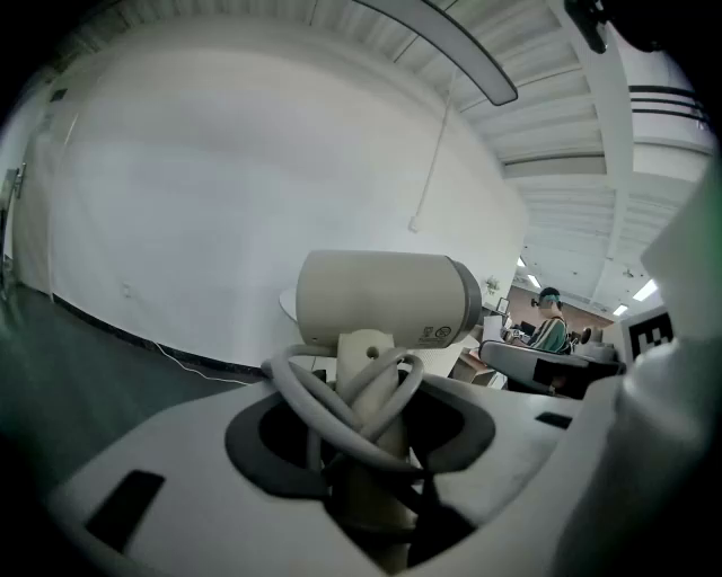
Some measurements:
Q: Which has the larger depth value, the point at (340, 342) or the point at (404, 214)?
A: The point at (404, 214) is the more distant one.
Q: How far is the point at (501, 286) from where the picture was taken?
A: The point at (501, 286) sits about 1.871 meters away.
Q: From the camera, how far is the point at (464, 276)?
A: Approximately 0.115 meters.
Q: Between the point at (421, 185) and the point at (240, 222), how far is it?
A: Approximately 1.156 meters.
